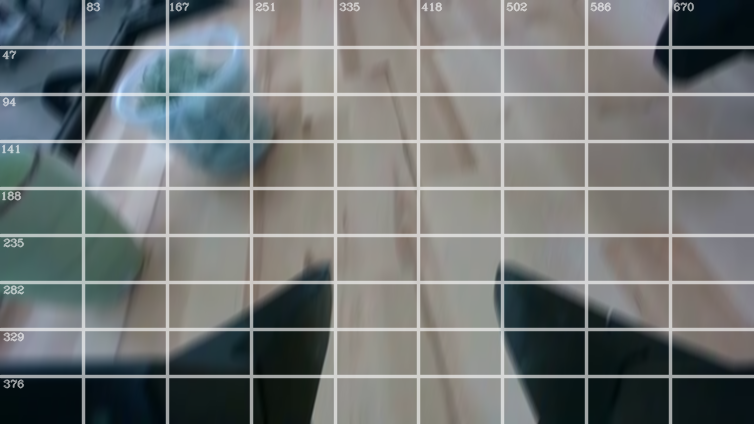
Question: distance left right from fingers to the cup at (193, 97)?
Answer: 135 millimeters to the left

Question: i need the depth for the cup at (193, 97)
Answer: 251 millimeters

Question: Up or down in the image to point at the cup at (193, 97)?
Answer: Up

